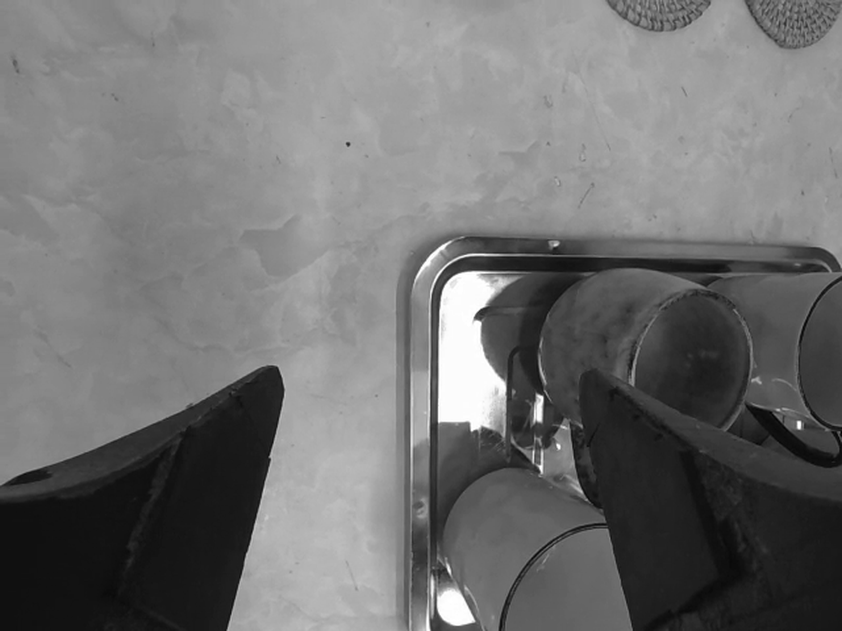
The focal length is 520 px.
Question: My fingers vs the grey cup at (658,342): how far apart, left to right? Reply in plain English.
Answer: The side offset from the fingertips to the grey cup at (658,342) works out to 13.0 centimeters to the right.

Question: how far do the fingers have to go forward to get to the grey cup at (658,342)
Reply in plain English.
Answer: Ignoring sideways offset, the grey cup at (658,342) is ahead of the fingertips along the tool axis by 9.7 centimeters.

